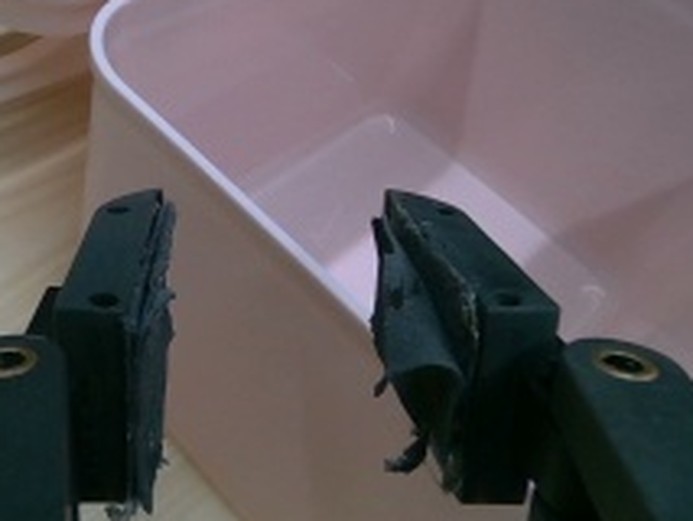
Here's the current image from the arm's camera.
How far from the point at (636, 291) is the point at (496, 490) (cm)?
27.8
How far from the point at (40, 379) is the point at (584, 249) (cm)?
31.7
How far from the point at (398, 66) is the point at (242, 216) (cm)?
21.4
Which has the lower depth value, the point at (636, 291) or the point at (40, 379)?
point at (40, 379)
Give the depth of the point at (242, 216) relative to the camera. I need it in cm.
14.6
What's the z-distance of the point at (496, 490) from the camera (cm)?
8.4
